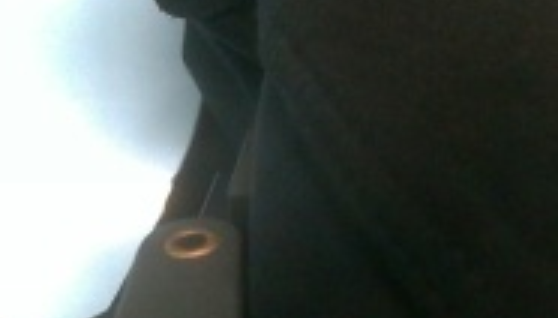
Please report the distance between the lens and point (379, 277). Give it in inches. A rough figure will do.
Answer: 3
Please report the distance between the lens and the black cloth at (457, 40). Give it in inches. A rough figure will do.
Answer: 3
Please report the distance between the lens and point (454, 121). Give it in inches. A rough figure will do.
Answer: 3
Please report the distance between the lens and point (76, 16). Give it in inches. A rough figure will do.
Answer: 6
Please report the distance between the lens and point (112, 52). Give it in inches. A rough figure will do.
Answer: 6
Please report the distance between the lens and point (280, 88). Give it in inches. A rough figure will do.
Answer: 3
